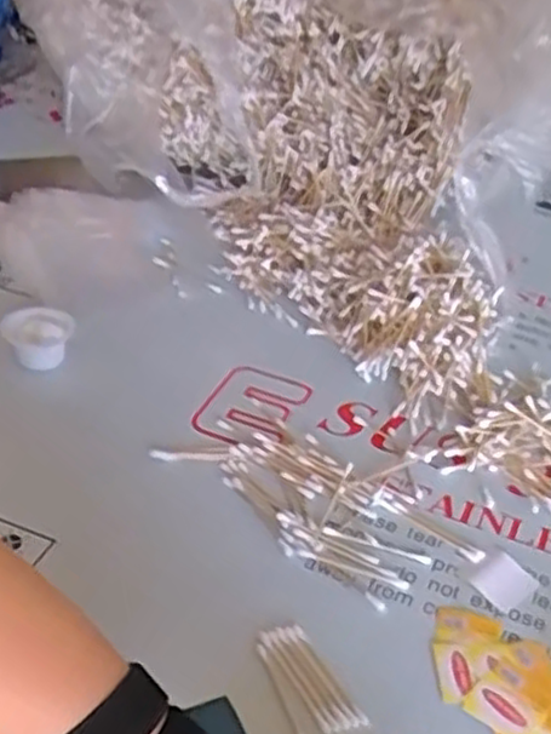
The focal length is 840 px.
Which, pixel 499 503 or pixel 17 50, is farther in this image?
pixel 17 50

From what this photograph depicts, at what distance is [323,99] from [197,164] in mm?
145

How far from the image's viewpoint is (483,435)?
2.026ft

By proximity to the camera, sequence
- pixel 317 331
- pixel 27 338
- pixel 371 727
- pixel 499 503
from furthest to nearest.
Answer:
pixel 317 331, pixel 27 338, pixel 499 503, pixel 371 727

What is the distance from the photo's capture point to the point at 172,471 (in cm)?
58.2

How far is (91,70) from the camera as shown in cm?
89.5

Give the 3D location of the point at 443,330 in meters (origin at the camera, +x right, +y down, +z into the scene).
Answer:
(0.131, -0.028, 0.662)

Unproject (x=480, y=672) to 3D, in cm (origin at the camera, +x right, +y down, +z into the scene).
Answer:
(11.8, 17.5, 46.4)

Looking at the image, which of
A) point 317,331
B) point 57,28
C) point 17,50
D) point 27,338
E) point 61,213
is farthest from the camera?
point 17,50

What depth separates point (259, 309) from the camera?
29.39 inches

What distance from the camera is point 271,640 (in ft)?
1.543

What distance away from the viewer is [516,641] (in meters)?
0.486

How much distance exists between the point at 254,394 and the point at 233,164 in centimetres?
33.9

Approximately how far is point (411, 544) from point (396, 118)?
499 mm

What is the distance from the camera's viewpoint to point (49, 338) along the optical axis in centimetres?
64.7

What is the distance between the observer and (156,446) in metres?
0.594

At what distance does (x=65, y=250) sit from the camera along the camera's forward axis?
0.775 meters

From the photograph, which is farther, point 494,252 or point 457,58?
point 457,58

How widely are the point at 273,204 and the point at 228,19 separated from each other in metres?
0.170

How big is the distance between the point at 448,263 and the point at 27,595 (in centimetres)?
52.1

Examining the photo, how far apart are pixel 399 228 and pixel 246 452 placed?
1.126 feet

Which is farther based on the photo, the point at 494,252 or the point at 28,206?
the point at 28,206

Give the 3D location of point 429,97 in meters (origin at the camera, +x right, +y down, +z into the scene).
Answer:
(0.146, -0.252, 0.832)
